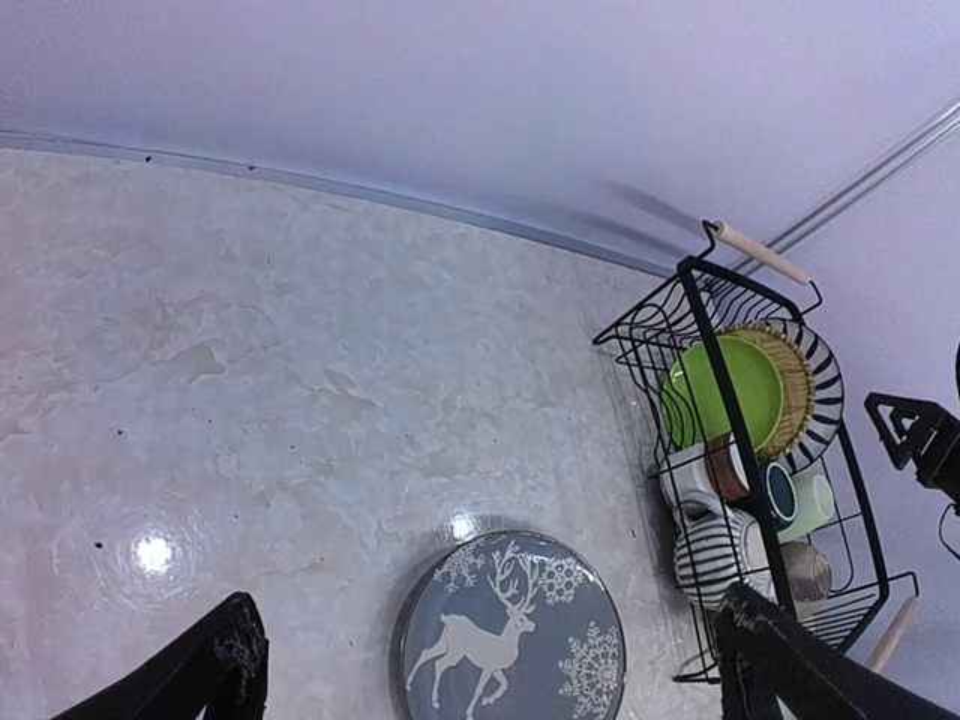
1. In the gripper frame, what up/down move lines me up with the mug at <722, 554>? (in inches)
The gripper should go 10.4in down.
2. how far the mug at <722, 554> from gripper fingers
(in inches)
My estimate: 16.7in.
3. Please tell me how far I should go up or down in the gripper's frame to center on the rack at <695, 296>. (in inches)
It's 2.6in down in the gripper's frame.
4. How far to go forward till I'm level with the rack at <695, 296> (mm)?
388mm forward.
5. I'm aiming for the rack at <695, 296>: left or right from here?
Should be right.
